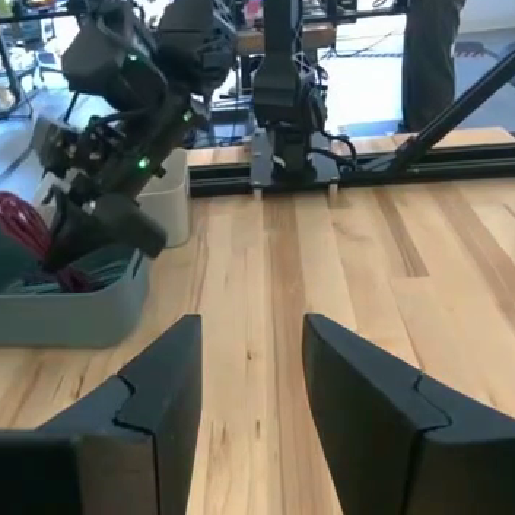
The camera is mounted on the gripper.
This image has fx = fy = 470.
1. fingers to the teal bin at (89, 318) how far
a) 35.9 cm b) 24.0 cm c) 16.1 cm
a
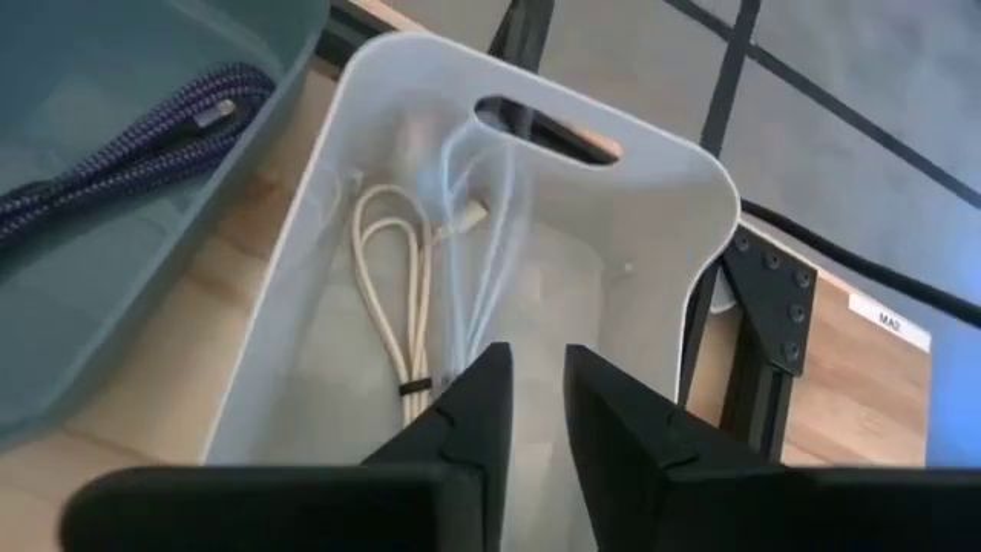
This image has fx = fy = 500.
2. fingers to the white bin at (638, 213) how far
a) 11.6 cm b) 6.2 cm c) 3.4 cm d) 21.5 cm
a
